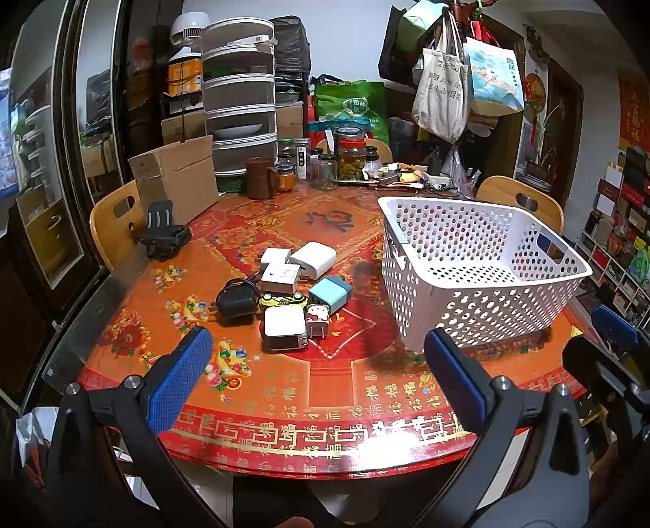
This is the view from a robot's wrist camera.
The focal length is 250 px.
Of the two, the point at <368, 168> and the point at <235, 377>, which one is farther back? the point at <368, 168>
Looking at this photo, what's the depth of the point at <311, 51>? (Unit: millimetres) 1163 millimeters
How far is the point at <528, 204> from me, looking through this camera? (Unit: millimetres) 677 millimeters
